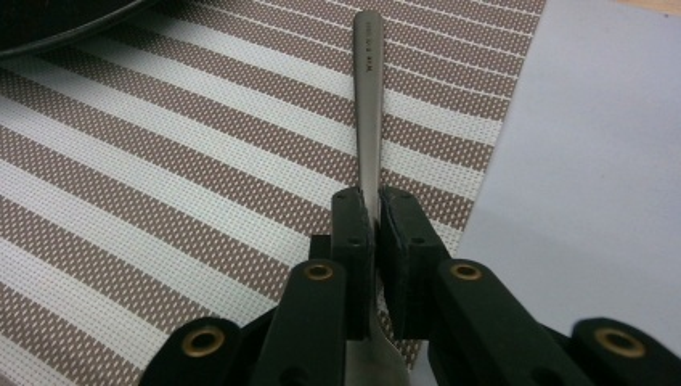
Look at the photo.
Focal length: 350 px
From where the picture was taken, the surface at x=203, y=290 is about 10.8 centimetres away.
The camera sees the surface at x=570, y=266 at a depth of 10.7 centimetres.
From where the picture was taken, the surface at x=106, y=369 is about 9.9 centimetres away.
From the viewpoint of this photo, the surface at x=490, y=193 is 11.8 centimetres away.
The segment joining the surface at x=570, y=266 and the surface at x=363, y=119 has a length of 8.2 centimetres.
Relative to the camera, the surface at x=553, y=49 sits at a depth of 14.4 centimetres.
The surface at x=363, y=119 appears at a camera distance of 12.6 centimetres.
